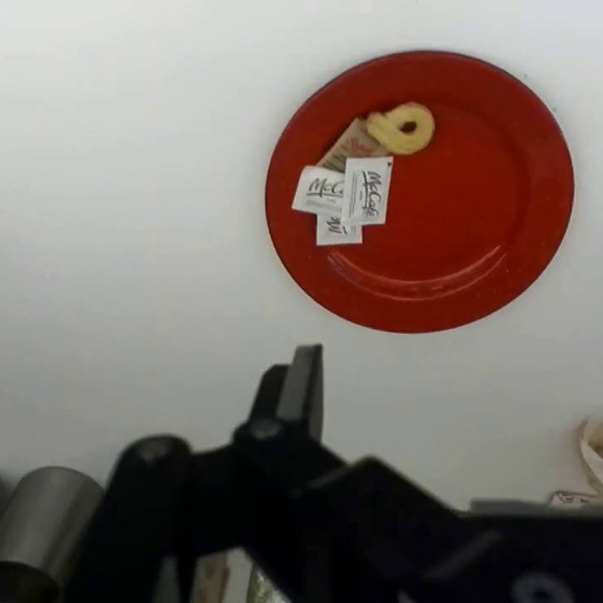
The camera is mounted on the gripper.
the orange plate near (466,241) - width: 0.261 m
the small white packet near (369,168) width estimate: 0.038 m
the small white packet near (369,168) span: 0.062 m
